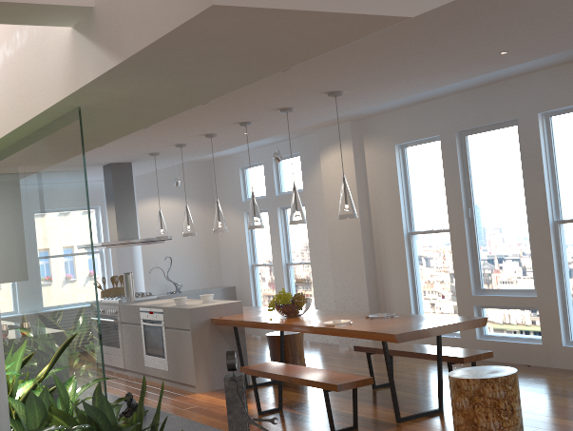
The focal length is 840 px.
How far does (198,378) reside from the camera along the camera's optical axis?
27.0 feet

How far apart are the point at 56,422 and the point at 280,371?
2.99 meters

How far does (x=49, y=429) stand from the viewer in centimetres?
339

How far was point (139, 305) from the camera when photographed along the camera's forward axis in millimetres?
9328

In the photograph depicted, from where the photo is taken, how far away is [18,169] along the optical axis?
5678 mm

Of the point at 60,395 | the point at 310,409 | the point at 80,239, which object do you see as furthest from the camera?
the point at 310,409

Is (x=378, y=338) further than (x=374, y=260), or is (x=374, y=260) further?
(x=374, y=260)

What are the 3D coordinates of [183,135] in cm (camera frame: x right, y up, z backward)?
(-101, 79, -829)

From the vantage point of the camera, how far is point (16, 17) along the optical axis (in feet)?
12.6

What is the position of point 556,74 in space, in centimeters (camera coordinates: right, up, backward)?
(240, 125, -751)

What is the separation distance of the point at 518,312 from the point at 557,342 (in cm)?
57

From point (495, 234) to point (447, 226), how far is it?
74 cm

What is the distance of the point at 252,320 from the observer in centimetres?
777

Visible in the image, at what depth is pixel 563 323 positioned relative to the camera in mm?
7697

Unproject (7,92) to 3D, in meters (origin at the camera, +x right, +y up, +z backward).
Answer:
(-1.74, 0.76, -5.21)

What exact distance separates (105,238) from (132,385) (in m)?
4.26

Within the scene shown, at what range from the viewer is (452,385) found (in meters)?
5.71

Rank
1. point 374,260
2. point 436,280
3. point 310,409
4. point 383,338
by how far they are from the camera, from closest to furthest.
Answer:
point 383,338 < point 310,409 < point 436,280 < point 374,260

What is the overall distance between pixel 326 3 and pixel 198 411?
198 inches

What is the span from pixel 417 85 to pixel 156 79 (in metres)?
3.10

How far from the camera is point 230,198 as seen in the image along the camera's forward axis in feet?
42.2

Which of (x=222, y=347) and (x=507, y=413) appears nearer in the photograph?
(x=507, y=413)

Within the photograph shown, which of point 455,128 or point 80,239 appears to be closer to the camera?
point 80,239
